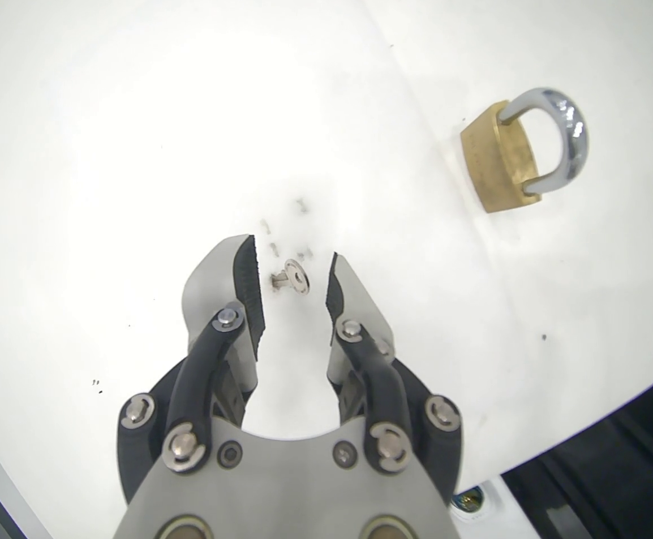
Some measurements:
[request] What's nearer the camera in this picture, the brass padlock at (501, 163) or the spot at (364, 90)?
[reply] the brass padlock at (501, 163)
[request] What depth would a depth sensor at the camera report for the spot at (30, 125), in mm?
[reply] ~155 millimeters
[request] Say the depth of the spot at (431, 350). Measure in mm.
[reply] ~157 millimeters
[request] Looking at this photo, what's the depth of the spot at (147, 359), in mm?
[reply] ~164 millimeters
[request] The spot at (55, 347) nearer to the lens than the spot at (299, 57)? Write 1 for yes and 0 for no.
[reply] 0
